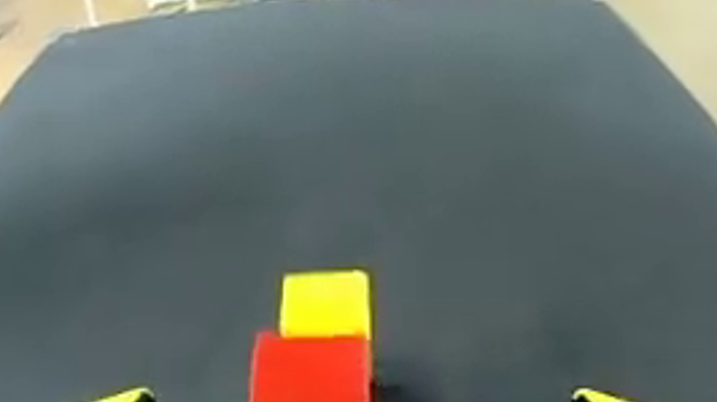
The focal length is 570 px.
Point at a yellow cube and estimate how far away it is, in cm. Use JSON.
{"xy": [322, 300], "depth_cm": 19.3}
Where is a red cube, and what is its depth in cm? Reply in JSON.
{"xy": [308, 392], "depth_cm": 13.5}
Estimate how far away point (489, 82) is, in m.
0.471
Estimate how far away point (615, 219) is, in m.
0.342
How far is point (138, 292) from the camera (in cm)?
31.1
